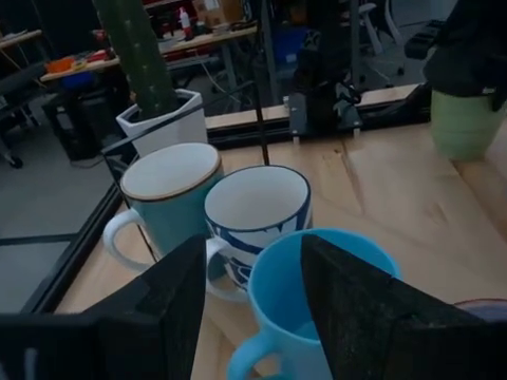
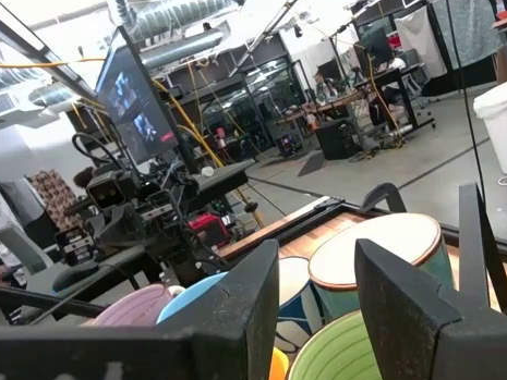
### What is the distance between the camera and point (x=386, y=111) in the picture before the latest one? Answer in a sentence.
The distance between the lens and point (x=386, y=111) in the picture before the latest one is 63 cm.

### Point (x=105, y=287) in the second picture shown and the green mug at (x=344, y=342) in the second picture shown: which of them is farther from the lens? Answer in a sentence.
Ranking point (x=105, y=287) in the second picture shown and the green mug at (x=344, y=342) in the second picture shown by depth, the farther comes out as point (x=105, y=287) in the second picture shown.

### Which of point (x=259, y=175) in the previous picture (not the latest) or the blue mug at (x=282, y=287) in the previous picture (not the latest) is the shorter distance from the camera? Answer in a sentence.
Point (x=259, y=175) in the previous picture (not the latest) and the blue mug at (x=282, y=287) in the previous picture (not the latest) differ in depth, and the closer of them is the blue mug at (x=282, y=287) in the previous picture (not the latest).

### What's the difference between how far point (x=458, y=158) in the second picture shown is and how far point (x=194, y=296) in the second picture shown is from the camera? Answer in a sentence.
The depth offset of point (x=458, y=158) in the second picture shown relative to point (x=194, y=296) in the second picture shown is 284 cm.

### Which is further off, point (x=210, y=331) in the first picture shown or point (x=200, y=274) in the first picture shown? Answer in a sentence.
Of the pair point (x=210, y=331) in the first picture shown and point (x=200, y=274) in the first picture shown, the one farther out is point (x=210, y=331) in the first picture shown.

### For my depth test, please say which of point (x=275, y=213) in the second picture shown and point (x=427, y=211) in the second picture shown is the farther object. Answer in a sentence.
Between point (x=275, y=213) in the second picture shown and point (x=427, y=211) in the second picture shown, the one lying at greater depth is point (x=275, y=213) in the second picture shown.

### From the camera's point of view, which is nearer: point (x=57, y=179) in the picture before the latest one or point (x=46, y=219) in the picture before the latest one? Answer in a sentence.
The nearer to the camera, of point (x=57, y=179) in the picture before the latest one and point (x=46, y=219) in the picture before the latest one, is point (x=46, y=219) in the picture before the latest one.

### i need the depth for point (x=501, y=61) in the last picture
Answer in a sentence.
Point (x=501, y=61) in the last picture is at a depth of 358 cm.

